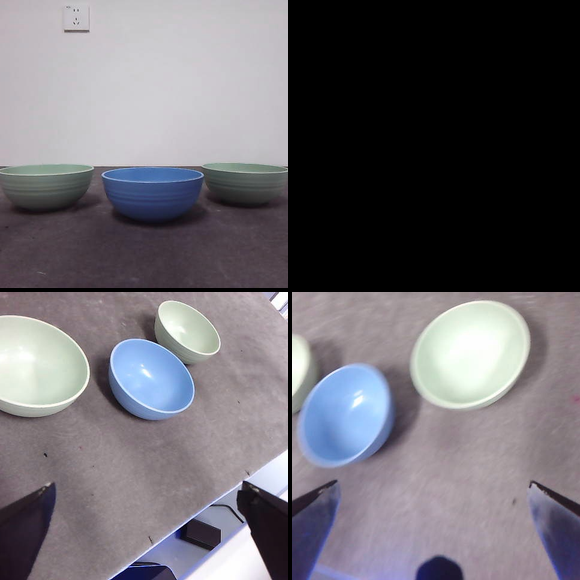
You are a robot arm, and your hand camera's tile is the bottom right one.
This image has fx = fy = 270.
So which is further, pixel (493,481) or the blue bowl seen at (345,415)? the blue bowl seen at (345,415)
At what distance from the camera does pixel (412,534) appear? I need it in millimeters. 328 millimeters
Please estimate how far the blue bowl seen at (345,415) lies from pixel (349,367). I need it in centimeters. 7.4 centimeters
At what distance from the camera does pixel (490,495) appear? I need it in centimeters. 31.0 centimeters
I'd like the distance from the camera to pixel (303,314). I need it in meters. 0.534 meters
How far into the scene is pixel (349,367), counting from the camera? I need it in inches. 14.8 inches
